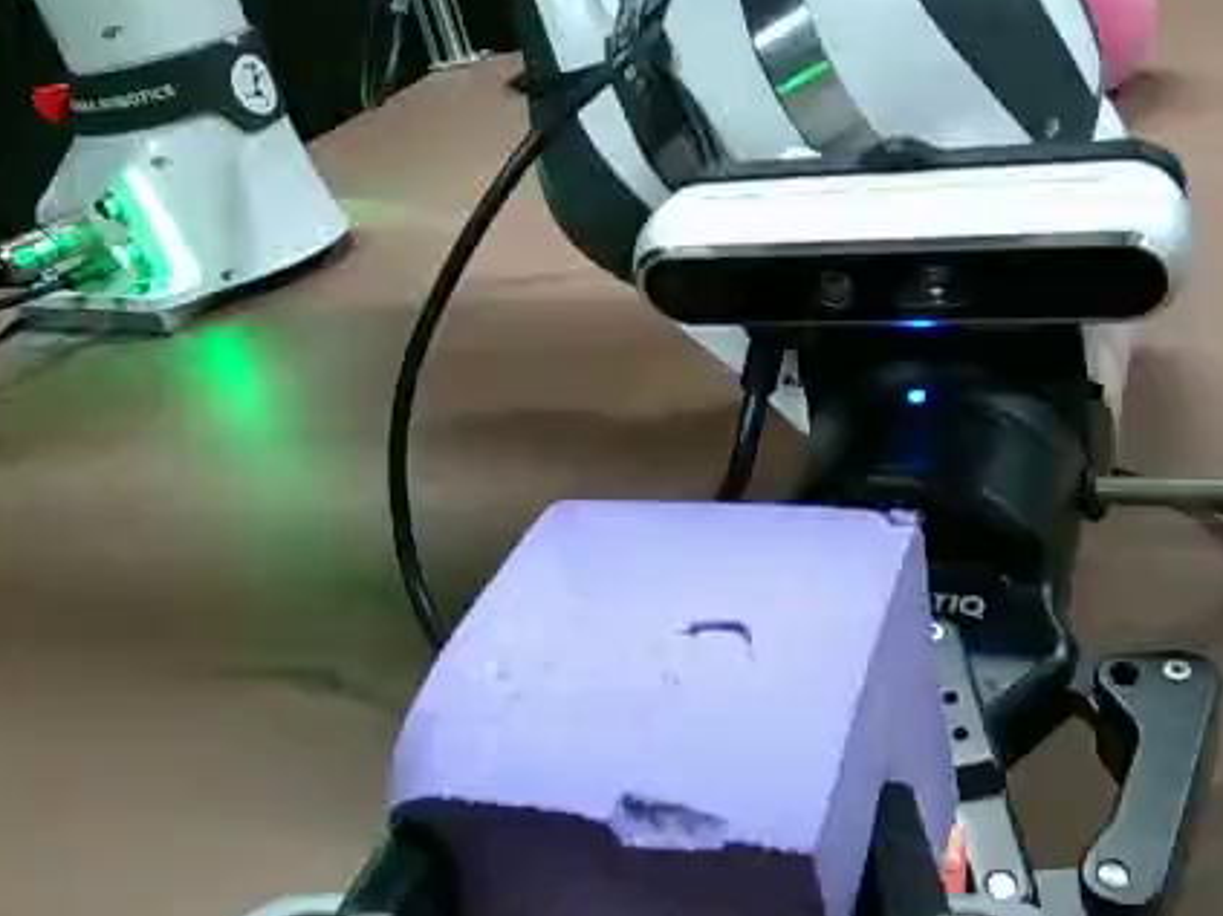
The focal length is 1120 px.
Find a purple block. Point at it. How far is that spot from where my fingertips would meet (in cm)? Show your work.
Where the fingertips would meet: pixel (671, 827), depth ~ 15.6 cm
Purple block: pixel (660, 726), depth ~ 12.8 cm
Ahead = object depth - fingertip depth = 12.8 - 15.6 = -2.8 cm
Right of the fingertips ~ 0.0 cm
Down from the fingertips ~ -2.1 cm
Straight-line distance = sqrt(ahead**2 + right**2 + down**2) = sqrt((-2.8)**2 + 0.0**2 + (-2.1)**2) = 3.5 cm
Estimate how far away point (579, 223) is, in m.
0.383
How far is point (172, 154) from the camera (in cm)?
67.3
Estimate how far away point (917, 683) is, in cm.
15.0
